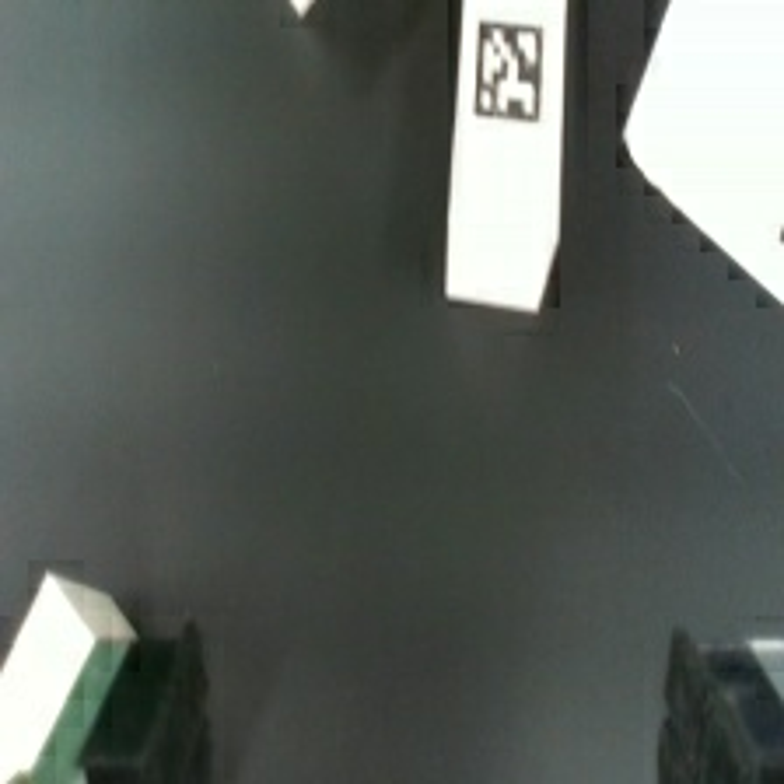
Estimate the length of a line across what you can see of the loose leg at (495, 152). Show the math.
Actual size ≈ 3.1 cm
Opposite edges: (453, 151), (562, 156)
Size in the image = √((562 - 453)² + (156 - 151)²) = 109 px
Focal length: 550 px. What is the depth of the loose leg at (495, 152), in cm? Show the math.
Distance = focal length · actual size / size in the image = 550 · 3.1 / 109 = 15.6 cm
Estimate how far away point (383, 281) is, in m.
0.188
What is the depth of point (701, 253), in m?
0.183
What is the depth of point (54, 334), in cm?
19.1
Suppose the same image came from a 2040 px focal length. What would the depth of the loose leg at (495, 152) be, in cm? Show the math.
Distance = focal length · actual size / size in the image = 2040 · 3.1 / 109 = 58.0 cm
